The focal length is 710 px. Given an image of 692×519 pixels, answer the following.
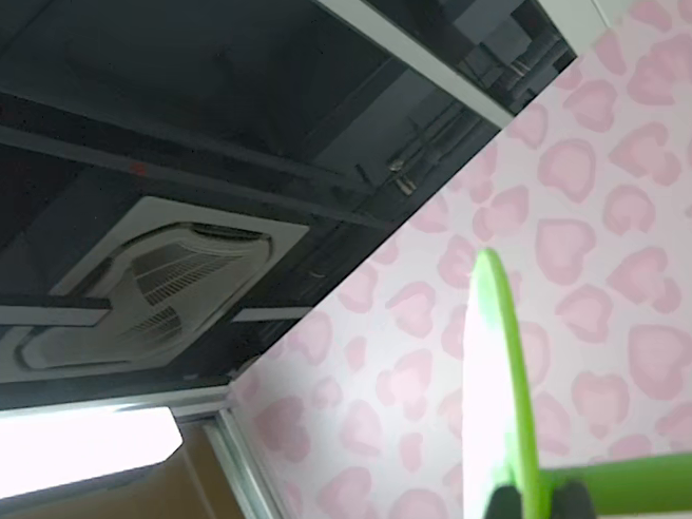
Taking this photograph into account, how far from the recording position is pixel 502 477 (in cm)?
10.7

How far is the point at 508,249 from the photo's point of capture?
2.654 ft

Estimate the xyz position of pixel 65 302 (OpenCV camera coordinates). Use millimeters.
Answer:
(-914, 103, 2838)

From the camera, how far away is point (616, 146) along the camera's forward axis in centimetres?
74.7

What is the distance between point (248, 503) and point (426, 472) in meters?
0.210

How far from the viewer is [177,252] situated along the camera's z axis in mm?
2972

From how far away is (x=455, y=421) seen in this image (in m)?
0.828

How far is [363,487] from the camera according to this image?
0.877 metres

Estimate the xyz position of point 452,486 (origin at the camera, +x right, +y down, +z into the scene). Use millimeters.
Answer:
(123, 228, 823)

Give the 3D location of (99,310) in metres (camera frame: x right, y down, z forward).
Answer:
(-0.842, 0.140, 2.960)

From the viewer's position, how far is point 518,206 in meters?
0.805

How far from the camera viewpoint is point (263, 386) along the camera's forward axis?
37.73 inches

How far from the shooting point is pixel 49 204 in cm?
296.7

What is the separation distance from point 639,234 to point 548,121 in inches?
6.46
